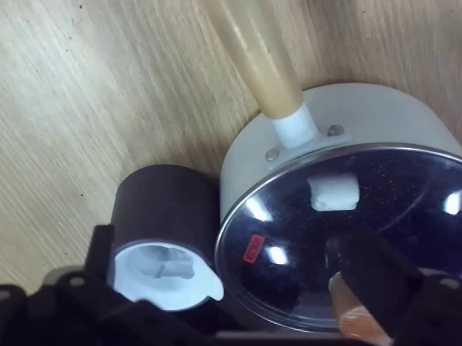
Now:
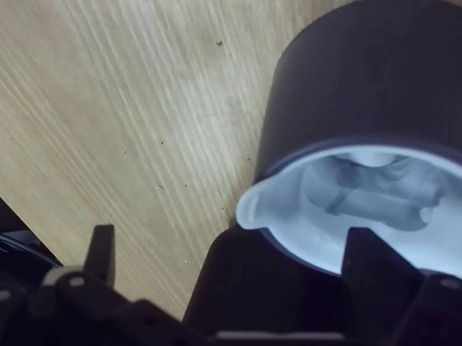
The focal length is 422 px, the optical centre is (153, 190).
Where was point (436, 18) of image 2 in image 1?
[171, 175]
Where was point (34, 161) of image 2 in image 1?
out of view
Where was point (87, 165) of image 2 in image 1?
[19, 278]
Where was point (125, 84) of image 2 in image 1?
[34, 223]
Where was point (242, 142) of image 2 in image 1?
hidden
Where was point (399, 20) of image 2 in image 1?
[155, 179]
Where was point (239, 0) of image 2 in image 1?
[84, 175]
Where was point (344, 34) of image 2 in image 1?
[134, 188]
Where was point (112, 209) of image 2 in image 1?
hidden
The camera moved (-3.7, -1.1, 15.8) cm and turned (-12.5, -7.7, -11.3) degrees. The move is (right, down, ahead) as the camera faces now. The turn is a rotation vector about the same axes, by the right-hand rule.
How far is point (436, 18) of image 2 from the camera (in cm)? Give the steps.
Match in image 1: (171, 175)
Lens distortion: small
With the camera's turn undone = (171, 175) rotated by (12.5, 7.7, 11.3) degrees = (242, 90)
Parallax in x = 242 − 436 = -194 px
Pixels from centre = 242 − 153 = 89 px
Depth = (focal length × move right − pixels from centre × move ahead) ÷ parallax = (422 × (-3.7) − 89 × 15.8) ÷ (-194) = (-1561.4 − 1406.2) ÷ (-194) = -2967.6 ÷ (-194) = 15.3 cm
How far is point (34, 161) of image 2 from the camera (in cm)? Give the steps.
Match in image 1: out of view, so can't triangulate
Depth by eye ≈ 35.1 cm
